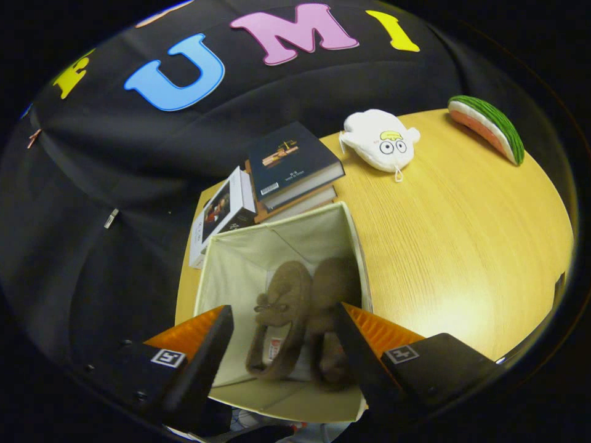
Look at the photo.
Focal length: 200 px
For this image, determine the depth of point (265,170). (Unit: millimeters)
approx. 415 mm
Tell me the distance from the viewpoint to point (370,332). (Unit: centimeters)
approx. 9.7 cm
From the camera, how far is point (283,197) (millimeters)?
approx. 373 mm
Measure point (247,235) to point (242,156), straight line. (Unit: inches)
approx. 21.9 in
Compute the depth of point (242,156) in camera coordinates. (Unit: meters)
approx. 0.715 m
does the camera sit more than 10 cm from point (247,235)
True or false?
true
